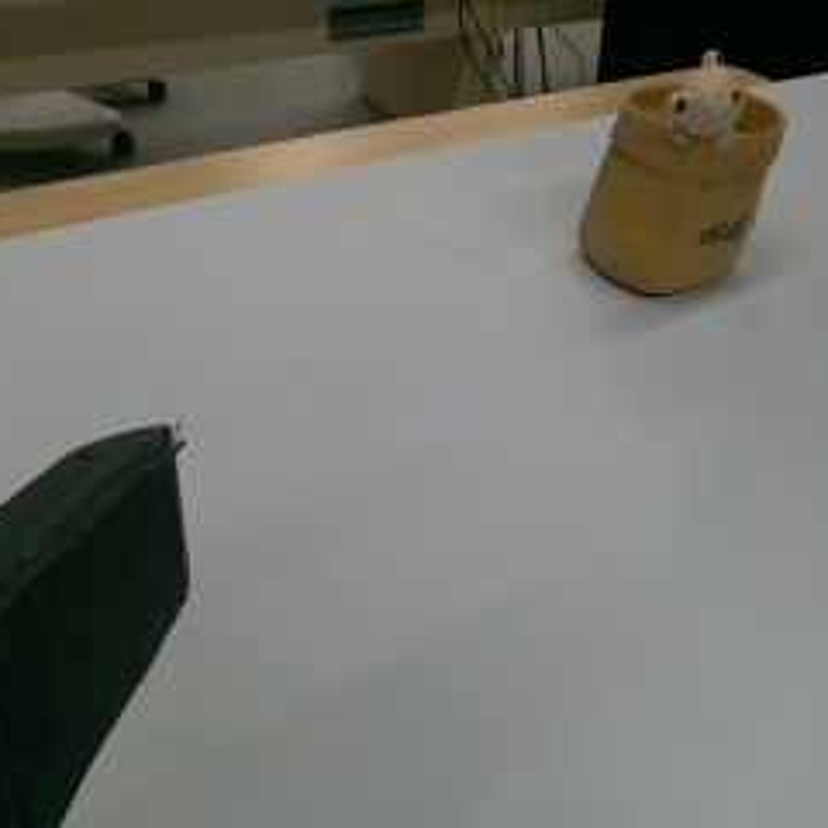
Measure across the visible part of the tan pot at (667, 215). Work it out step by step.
Physical size ≈ 7.3 cm
Edges: (605, 161), (755, 213)
Size in pixels = √((755 - 605)² + (213 - 161)²) = 159 px
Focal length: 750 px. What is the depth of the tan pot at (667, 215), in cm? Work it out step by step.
Depth = focal length · physical size / size in pixels = 750 · 7.3 / 159 = 34.4 cm
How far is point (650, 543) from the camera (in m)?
0.246
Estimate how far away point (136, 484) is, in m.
0.079
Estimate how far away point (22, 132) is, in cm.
161.8
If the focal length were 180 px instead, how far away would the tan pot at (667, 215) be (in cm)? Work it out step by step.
Depth = focal length · physical size / size in pixels = 180 · 7.3 / 159 = 8.3 cm
